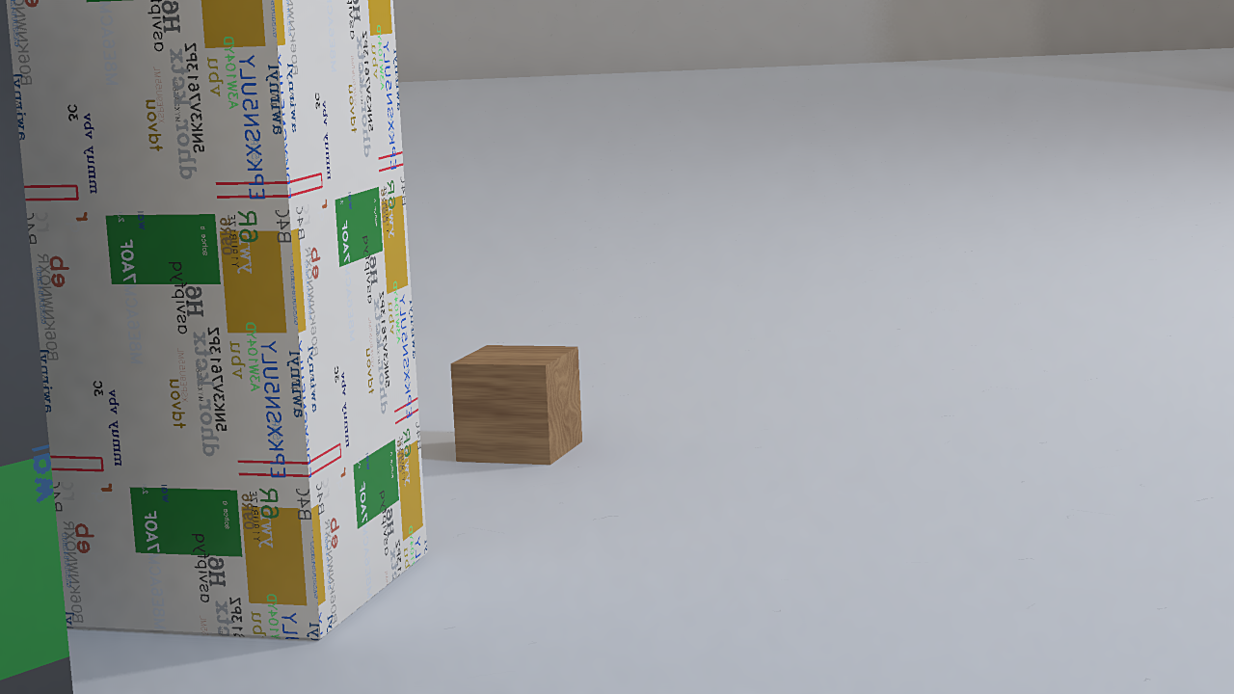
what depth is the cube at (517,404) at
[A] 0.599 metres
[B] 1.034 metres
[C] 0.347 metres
A

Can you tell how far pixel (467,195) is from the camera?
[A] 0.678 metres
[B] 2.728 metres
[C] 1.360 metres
C

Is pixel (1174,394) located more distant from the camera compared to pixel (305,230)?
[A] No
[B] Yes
B

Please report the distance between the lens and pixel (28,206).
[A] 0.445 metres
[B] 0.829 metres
A

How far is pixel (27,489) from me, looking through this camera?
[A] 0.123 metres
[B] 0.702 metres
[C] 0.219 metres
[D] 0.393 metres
D

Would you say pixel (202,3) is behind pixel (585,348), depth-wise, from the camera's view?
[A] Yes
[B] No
B

